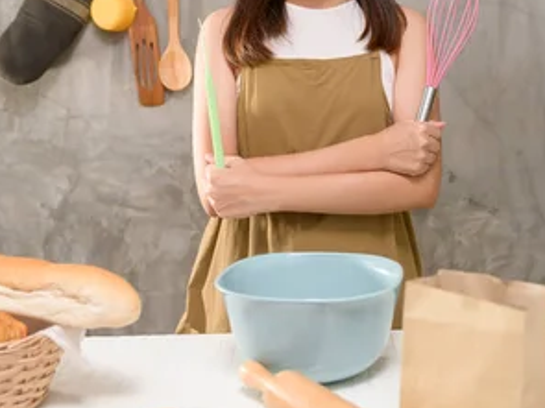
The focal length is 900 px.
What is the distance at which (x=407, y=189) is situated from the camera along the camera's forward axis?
5.26 ft

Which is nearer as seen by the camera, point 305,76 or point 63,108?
point 305,76

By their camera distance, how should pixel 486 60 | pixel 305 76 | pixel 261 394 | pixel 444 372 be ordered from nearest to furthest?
1. pixel 444 372
2. pixel 261 394
3. pixel 305 76
4. pixel 486 60

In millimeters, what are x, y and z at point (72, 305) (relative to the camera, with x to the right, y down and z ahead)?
(-211, 108, 993)

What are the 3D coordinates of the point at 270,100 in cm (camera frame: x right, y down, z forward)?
(0, -20, 172)

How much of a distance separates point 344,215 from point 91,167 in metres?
1.08

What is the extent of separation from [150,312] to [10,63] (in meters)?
0.78

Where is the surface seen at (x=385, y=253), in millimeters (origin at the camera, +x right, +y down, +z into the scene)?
(213, 94, 1704)

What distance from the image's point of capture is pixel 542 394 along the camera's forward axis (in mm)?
772

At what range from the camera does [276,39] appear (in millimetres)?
1733

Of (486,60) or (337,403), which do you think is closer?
(337,403)

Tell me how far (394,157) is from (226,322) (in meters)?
0.41

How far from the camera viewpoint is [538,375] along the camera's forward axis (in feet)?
2.50

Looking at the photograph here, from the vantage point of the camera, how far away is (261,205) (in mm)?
1574

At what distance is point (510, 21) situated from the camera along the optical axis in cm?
244

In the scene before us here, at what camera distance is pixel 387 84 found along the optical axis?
1725mm

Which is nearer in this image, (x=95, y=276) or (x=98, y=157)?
(x=95, y=276)

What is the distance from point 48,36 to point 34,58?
7 cm

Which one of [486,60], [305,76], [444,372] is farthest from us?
[486,60]

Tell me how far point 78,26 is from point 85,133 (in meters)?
0.29

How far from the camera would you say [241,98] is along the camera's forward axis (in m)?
1.74

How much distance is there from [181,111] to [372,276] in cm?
147

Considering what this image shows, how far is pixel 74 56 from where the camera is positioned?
8.27 ft
